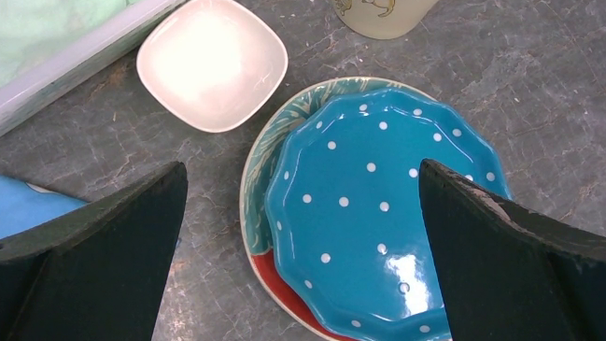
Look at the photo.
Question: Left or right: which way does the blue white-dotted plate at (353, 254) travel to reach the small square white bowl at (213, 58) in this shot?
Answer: left

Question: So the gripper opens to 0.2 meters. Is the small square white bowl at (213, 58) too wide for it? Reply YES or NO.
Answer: NO

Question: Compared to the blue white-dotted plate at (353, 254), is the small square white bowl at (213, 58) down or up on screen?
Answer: up

